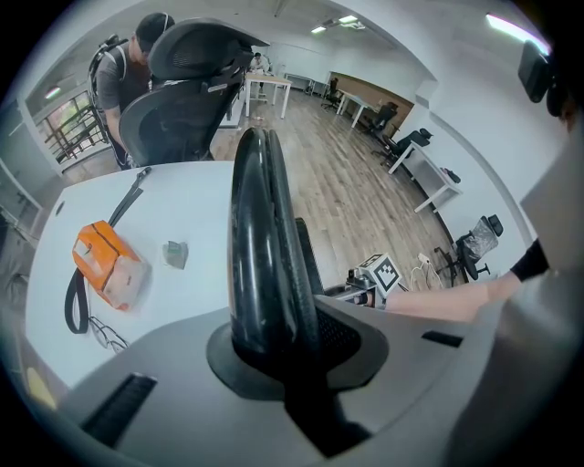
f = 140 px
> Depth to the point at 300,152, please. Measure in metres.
1.810 m
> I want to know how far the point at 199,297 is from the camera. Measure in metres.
0.195 m
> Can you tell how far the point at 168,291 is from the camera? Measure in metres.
0.183 m
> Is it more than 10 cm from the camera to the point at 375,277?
Yes
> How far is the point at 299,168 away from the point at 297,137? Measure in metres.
0.905 m
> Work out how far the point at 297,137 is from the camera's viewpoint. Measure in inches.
80.7 in
